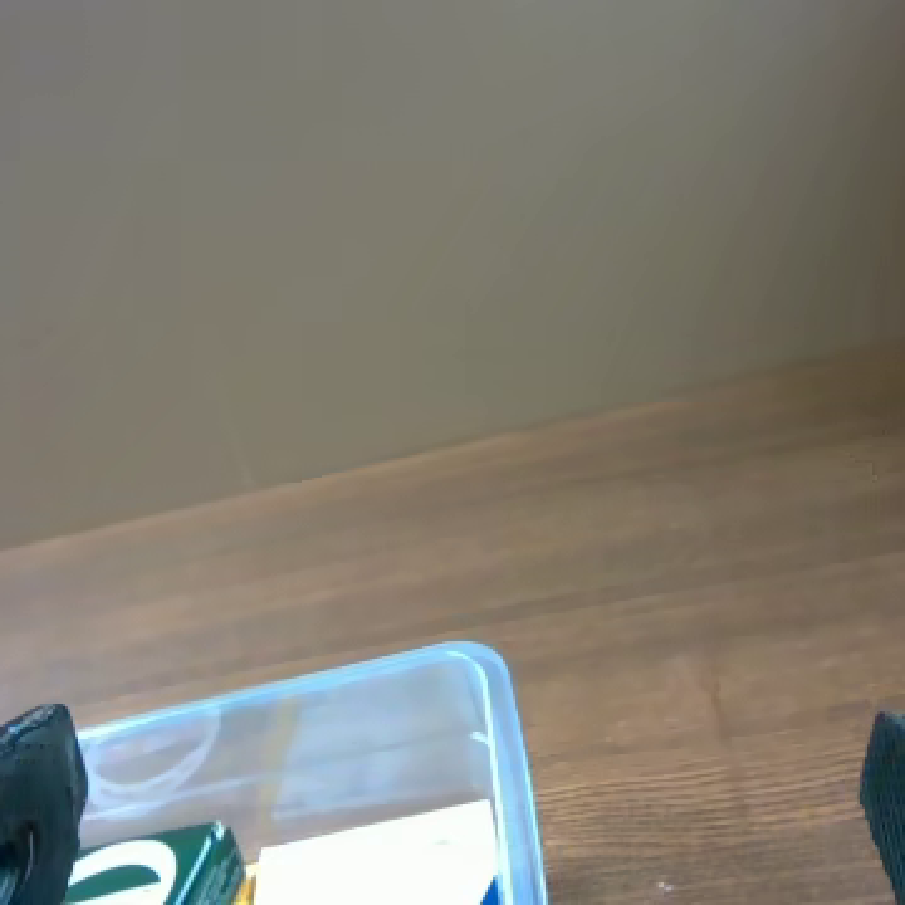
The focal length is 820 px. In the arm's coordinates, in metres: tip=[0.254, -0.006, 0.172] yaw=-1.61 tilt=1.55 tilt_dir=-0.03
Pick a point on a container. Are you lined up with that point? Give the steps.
Container: pixel (383, 740)
Where the gripper would land if lowered straight down: below the picture
Gap right in the picture ≈ -0.066 m
Gap up in the picture ≈ 0.131 m
Picture right, in the arm's axes = (cos(yaw), sin(yaw)) = (cos(-1.61), sin(-1.61)) = (-0.039, -0.999)
Picture up, in the arm's axes = (-sin(yaw), cos(yaw)) = (0.999, -0.039)
Move = gap right × picture right + gap up × picture up = -0.066 × (-0.039, -0.999) + 0.131 × (0.999, -0.039) = (0.133, 0.061) m
Goal = tip + move = (0.254, -0.006) + (0.133, 0.061) = (0.387, 0.055) m
Distance to move = √(0.133² + 0.061²) = 0.146 m
Lined up (within 0.02 m)? 0.146 ≥ 0.02, so no
